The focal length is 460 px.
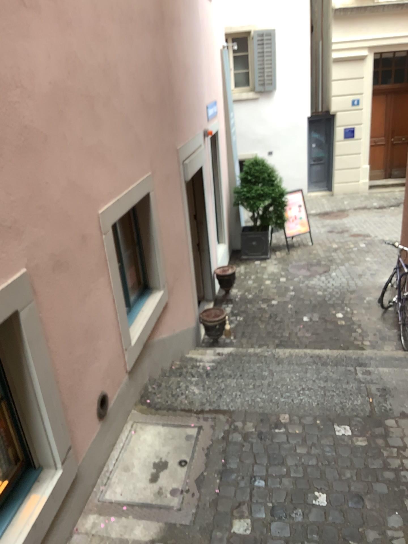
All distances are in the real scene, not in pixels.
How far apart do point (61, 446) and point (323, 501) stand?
4.79 feet

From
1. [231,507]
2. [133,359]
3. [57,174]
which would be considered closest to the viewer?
[57,174]

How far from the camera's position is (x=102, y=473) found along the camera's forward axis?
2863 millimetres

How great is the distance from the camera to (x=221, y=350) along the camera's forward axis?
16.4 ft

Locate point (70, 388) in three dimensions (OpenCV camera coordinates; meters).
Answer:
(-0.73, 0.68, 2.52)

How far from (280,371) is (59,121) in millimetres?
2703

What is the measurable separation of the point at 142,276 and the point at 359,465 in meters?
2.17

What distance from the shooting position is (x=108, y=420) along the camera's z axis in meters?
3.07

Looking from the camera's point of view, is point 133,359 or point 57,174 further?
point 133,359

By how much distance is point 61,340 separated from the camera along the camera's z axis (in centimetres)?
242

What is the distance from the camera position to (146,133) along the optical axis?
3928mm

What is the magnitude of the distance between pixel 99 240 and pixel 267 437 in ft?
5.59

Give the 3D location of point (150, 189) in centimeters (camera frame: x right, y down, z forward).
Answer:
(-45, -66, 392)

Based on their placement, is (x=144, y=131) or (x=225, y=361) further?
(x=225, y=361)

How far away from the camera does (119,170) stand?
3275 mm

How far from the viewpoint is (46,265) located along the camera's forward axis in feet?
7.44

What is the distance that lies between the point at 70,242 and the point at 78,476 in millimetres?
1293

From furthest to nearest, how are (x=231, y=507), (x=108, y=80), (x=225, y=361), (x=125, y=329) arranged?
(x=225, y=361) → (x=125, y=329) → (x=108, y=80) → (x=231, y=507)

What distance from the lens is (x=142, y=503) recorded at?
8.66 feet

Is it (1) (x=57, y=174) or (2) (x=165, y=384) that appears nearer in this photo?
(1) (x=57, y=174)

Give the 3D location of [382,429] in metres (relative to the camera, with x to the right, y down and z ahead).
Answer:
(1.19, 1.08, 3.02)

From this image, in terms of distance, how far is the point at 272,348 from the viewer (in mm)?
4934

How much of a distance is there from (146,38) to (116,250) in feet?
6.69
